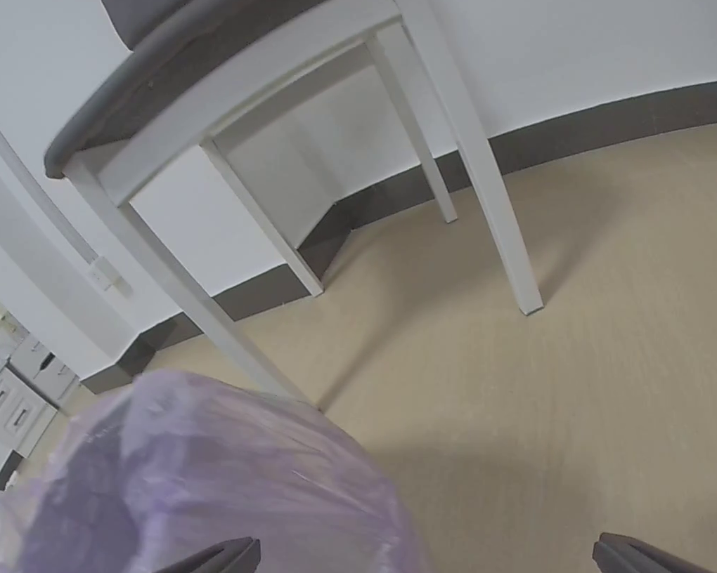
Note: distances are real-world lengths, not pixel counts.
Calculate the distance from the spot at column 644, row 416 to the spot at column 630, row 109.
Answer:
Approx. 27.9 inches.
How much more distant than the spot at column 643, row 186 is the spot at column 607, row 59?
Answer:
Approx. 3.4 inches.
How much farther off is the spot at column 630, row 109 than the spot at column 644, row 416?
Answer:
Approx. 15.1 inches.
